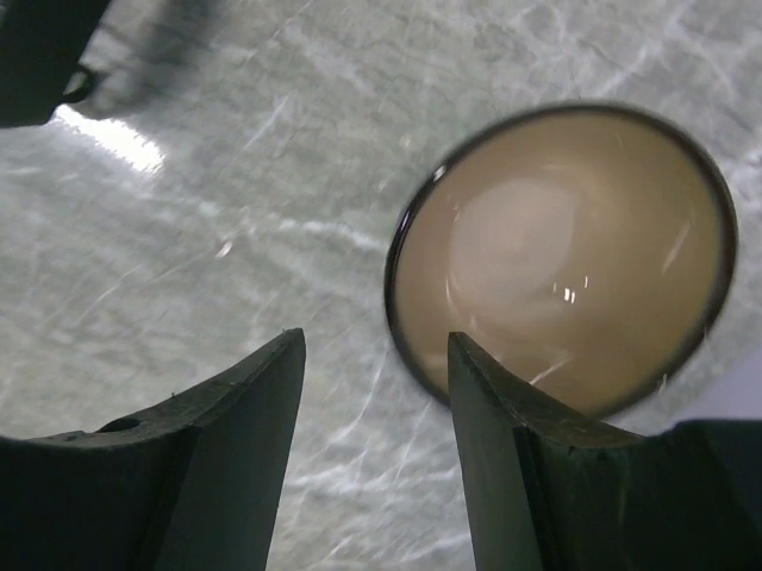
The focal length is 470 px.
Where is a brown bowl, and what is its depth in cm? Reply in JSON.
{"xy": [569, 240], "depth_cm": 22.6}
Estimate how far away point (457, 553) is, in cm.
30.2
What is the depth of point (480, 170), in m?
0.174
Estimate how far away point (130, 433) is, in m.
0.069
